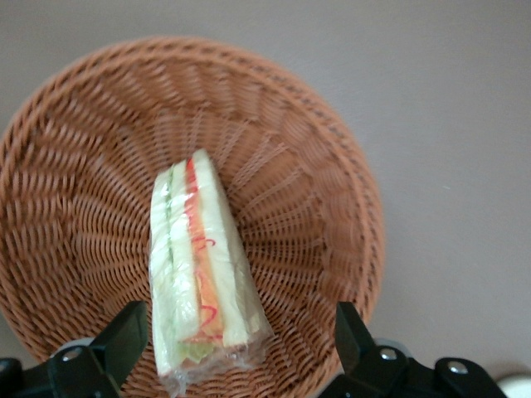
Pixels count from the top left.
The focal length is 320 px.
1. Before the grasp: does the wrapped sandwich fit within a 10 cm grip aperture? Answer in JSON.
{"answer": true}
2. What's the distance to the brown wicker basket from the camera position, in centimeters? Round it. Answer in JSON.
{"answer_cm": 26}
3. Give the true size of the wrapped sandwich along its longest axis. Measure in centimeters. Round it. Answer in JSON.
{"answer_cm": 13}
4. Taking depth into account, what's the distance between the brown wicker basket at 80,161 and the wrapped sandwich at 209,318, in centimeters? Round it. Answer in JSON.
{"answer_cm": 18}
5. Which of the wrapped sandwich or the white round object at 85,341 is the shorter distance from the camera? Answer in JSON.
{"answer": "wrapped sandwich"}
